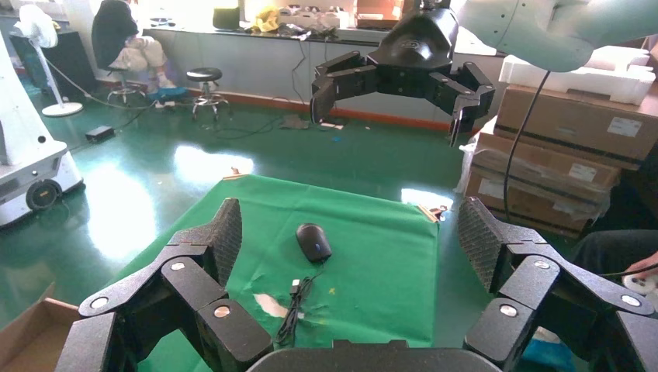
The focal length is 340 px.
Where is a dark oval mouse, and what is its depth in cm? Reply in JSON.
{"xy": [314, 241], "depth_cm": 66.9}
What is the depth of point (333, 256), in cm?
67.7
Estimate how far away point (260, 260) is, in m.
0.661
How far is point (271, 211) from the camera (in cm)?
78.8
